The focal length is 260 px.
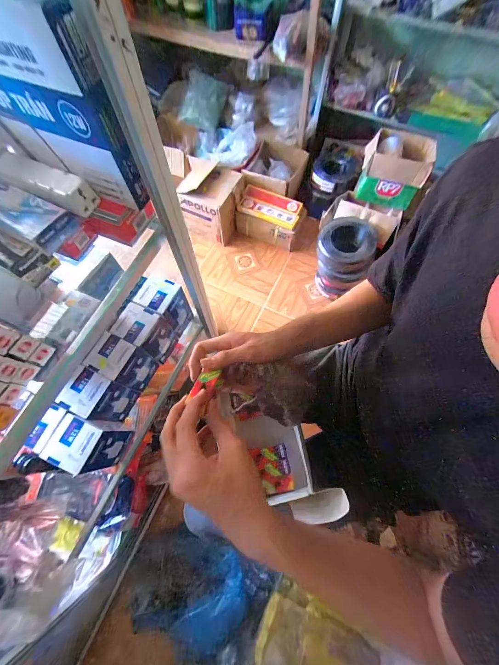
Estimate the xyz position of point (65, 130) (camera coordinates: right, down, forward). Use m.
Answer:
(-0.202, -0.221, 0.290)

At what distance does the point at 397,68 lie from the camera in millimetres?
1213

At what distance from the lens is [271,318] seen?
50.86 inches

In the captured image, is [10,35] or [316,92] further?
[316,92]

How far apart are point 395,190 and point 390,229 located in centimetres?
17.4

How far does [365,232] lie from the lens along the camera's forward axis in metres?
1.068

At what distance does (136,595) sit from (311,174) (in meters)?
1.840

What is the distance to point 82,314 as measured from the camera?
1.703ft

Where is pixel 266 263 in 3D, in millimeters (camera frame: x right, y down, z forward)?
(90, -371, 1418)

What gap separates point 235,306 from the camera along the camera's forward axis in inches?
51.90

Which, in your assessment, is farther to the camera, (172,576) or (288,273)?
(288,273)

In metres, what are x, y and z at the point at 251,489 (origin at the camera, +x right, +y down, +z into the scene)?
(0.002, 0.160, 0.269)

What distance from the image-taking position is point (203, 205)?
1267 mm

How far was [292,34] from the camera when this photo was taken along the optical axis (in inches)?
45.15

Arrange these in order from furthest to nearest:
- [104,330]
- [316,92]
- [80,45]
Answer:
[316,92] > [104,330] > [80,45]

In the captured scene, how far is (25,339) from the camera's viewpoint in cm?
30.4

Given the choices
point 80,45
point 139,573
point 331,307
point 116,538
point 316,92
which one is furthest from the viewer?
point 316,92

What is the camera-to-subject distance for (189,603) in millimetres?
805

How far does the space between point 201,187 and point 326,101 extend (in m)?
0.860

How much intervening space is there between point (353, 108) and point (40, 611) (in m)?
2.104

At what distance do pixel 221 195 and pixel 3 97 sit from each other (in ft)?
3.679

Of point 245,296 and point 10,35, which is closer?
point 10,35

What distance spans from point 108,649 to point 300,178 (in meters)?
2.054
